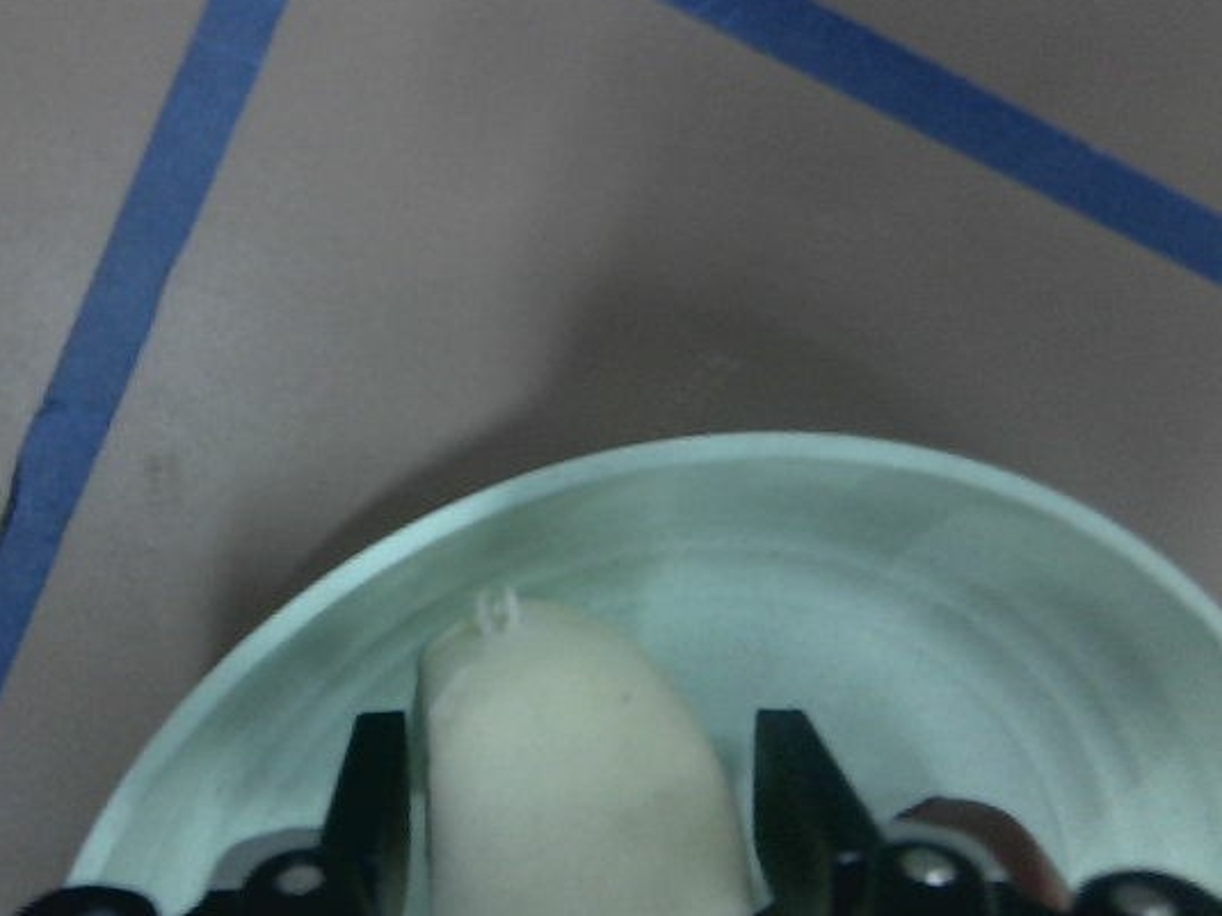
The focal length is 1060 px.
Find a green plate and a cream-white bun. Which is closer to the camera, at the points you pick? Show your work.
Green plate: at (903, 569), depth ≈ 16.1 cm
Cream-white bun: at (549, 741), depth ≈ 13.6 cm
Depths: 13.6 < 16.1
Closer: cream-white bun
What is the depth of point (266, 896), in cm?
10.7
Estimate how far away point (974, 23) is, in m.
0.158
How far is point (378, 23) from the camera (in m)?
0.149
